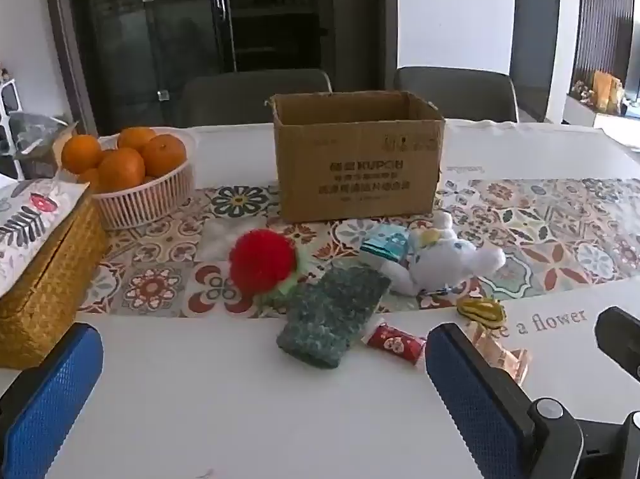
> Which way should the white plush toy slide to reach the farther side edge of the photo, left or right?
left
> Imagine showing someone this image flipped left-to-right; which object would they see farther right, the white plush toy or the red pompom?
the red pompom
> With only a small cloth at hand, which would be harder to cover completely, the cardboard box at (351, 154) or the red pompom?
the cardboard box
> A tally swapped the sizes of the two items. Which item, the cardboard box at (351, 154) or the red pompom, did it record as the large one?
the red pompom
